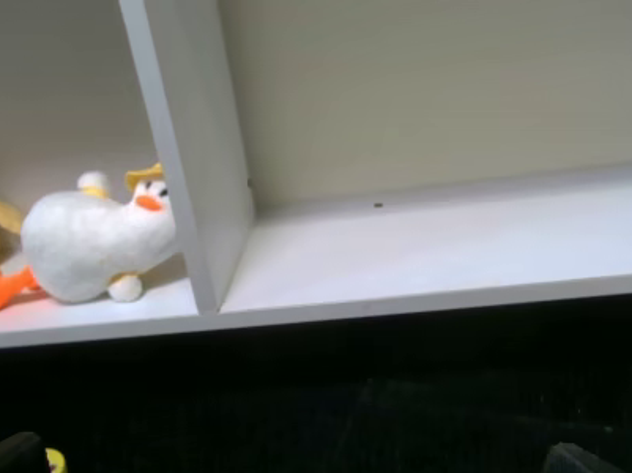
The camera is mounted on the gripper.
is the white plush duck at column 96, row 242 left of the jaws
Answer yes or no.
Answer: yes
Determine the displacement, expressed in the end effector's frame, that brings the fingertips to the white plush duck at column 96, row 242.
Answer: left: 132 millimetres, down: 57 millimetres and forward: 230 millimetres
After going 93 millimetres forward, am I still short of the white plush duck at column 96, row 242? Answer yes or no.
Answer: yes
